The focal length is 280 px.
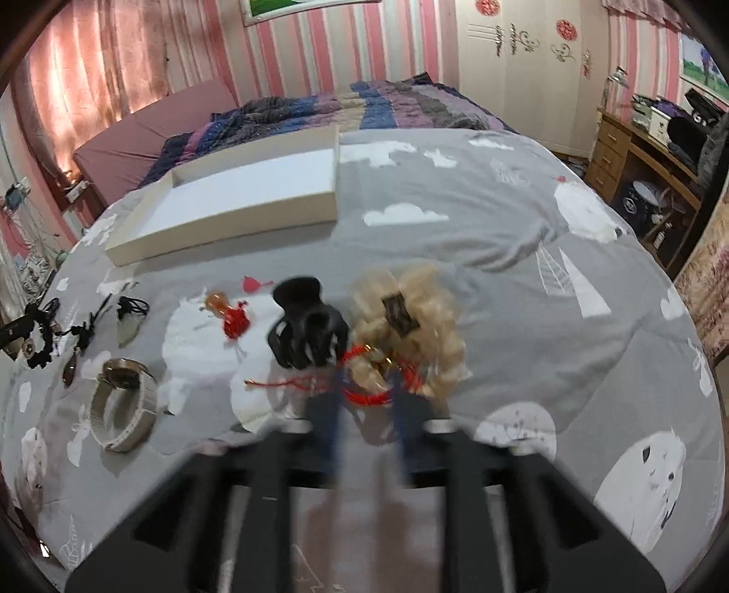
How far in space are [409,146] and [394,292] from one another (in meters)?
0.312

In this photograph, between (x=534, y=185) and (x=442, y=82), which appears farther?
(x=442, y=82)

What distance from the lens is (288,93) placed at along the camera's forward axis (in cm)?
225.8

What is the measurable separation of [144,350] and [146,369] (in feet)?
0.126

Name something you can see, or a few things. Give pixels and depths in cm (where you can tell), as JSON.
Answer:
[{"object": "red cord bracelet", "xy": [369, 392]}, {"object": "cream scrunchie", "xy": [410, 319], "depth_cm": 16.3}, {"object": "red tassel charm", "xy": [232, 319], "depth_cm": 19.1}, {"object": "desk", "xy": [638, 151]}]

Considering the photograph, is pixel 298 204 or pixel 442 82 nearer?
pixel 298 204

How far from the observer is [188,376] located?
0.172m

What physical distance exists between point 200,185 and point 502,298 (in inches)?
18.41

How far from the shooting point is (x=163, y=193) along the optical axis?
0.380 metres

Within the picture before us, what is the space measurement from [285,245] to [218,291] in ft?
0.248

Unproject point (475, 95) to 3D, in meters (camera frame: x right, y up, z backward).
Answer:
(0.907, 1.684, -1.740)

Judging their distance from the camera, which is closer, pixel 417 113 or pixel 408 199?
pixel 408 199

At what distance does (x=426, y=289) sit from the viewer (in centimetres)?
15.7

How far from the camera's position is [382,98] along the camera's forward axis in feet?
4.919

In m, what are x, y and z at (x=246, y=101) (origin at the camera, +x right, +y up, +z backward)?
(-1.283, 2.133, -2.264)

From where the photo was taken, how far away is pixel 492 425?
0.450 ft

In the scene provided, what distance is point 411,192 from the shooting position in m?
0.292

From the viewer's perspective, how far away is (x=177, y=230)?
24.9cm
